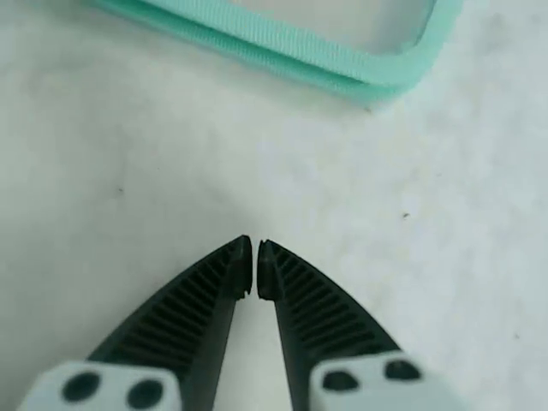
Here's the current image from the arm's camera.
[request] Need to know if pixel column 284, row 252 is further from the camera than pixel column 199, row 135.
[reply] Nope
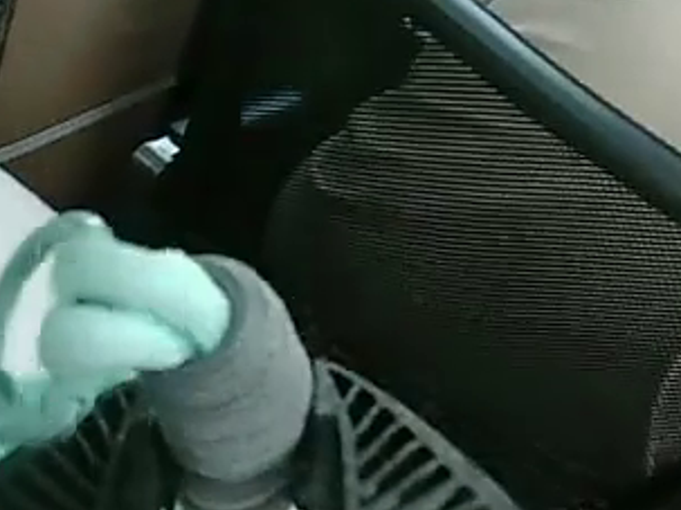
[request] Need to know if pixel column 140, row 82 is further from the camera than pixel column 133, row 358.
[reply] Yep
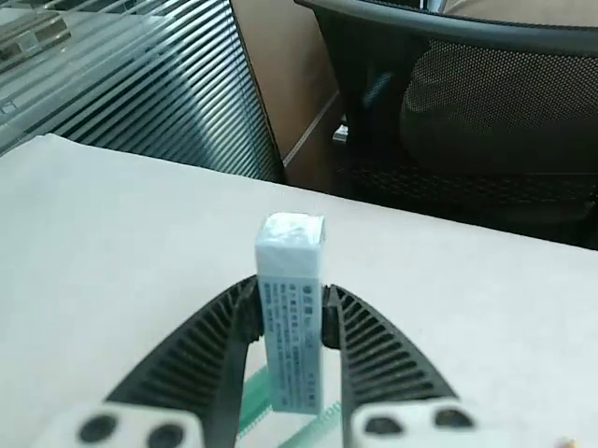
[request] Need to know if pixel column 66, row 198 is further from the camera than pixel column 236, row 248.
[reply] Yep
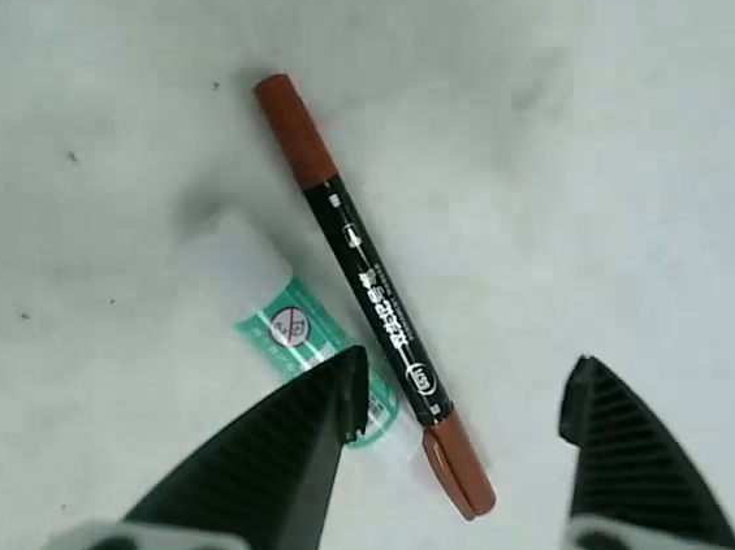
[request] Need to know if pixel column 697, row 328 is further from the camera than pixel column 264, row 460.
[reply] Yep
